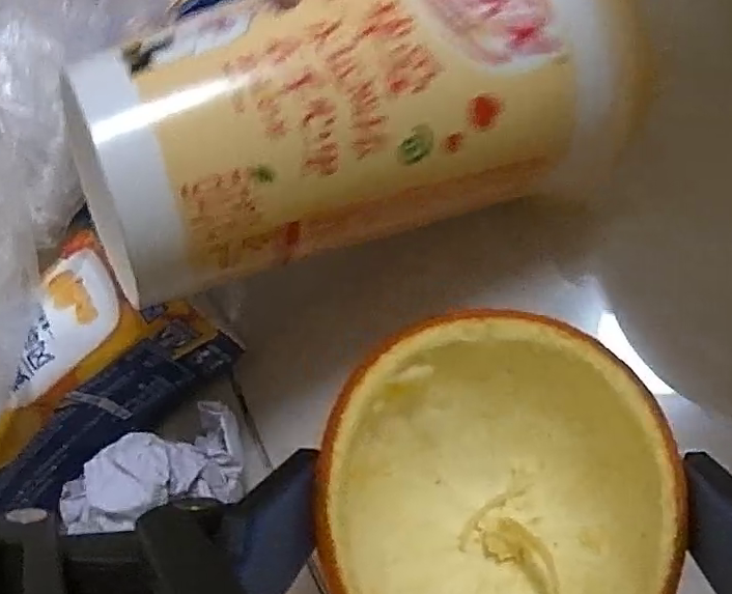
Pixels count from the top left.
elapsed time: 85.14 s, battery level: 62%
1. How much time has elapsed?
85.14 s
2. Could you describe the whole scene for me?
Two dark gripper fingers are holding an empty, scooped-out half of an orange peel at the bottom of the view. Above it a yellow and white cup with red lettering lies on its side on a pale, shiny surface. To the left are clear plastic, a dark blue and orange wrapper, and a crumpled piece of white paper.
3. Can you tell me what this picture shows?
A dark gripper holds a hollowed-out orange peel half, with a printed paper cup and some crumpled wrappers lying nearby.
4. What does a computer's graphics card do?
It processes and produces the images that are shown on the screen.
5. distance the surface at (210, 23) and the yellow drink cup near (357, 123)
Give it in cm.
4.1 cm.
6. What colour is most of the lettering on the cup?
Most of the lettering on the cup is red.
